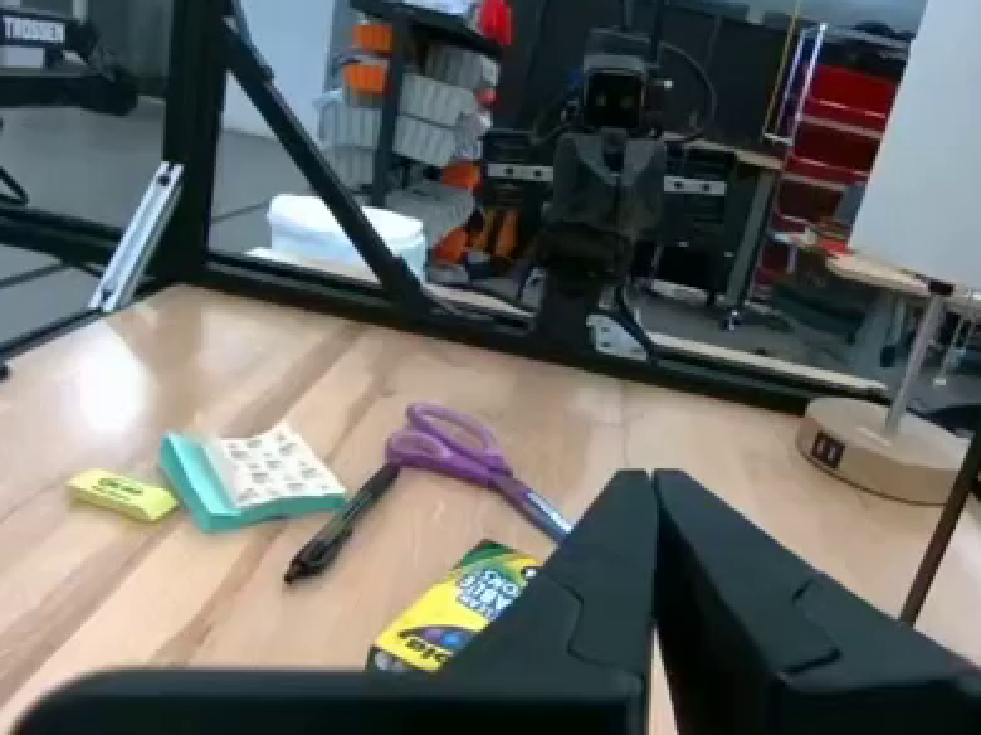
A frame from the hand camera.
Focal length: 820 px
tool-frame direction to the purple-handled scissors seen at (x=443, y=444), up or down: down
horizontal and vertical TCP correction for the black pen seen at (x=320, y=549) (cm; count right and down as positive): (-13, 17)
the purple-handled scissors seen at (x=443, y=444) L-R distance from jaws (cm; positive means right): -9
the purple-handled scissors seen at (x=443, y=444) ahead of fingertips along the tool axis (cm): 38
